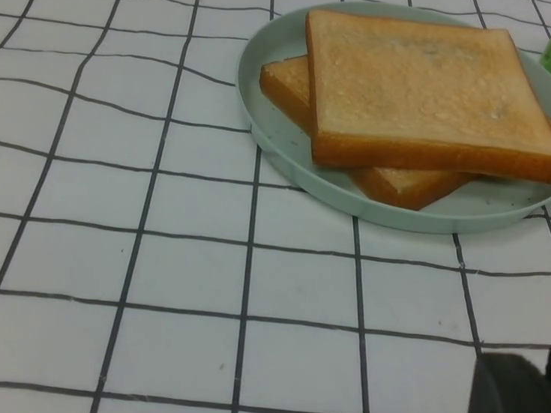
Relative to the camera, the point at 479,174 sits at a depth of 352 mm.
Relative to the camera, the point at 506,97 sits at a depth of 360 mm.
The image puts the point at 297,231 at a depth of 315 mm.
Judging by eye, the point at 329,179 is 338 mm from the camera.
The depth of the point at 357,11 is 443 mm.
